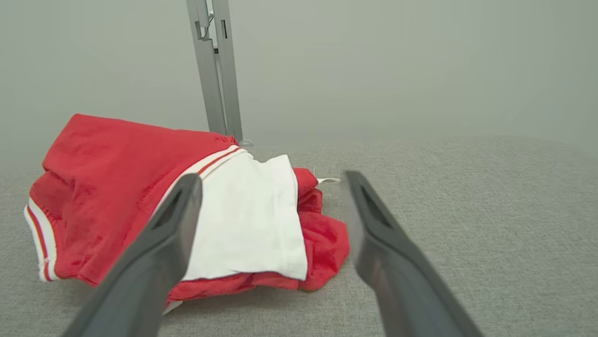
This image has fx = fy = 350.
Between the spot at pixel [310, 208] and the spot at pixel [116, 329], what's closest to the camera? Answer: The spot at pixel [116, 329].
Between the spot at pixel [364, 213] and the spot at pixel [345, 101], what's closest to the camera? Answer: The spot at pixel [364, 213].
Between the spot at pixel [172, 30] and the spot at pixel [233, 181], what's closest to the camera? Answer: The spot at pixel [233, 181].
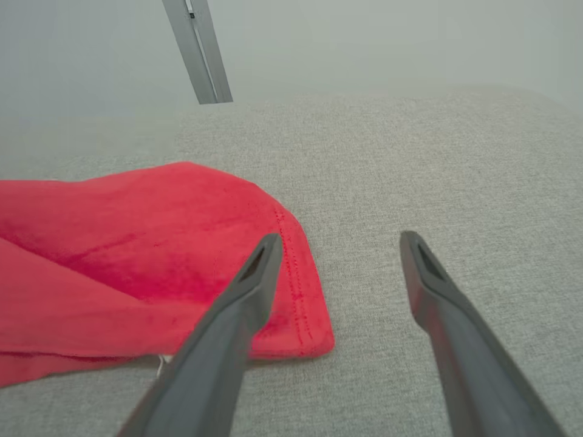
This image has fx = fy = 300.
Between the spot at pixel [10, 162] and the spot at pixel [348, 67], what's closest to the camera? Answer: The spot at pixel [10, 162].
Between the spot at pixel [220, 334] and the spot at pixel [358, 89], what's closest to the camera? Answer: The spot at pixel [220, 334].
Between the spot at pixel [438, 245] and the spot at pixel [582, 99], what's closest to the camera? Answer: The spot at pixel [438, 245].
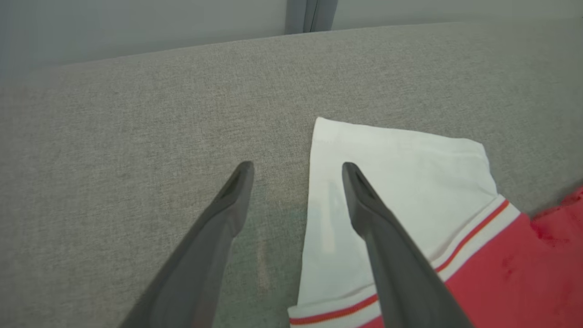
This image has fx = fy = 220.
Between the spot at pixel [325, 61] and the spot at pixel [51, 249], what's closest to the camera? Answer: The spot at pixel [51, 249].
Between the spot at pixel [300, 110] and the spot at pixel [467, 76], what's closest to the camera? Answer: The spot at pixel [300, 110].
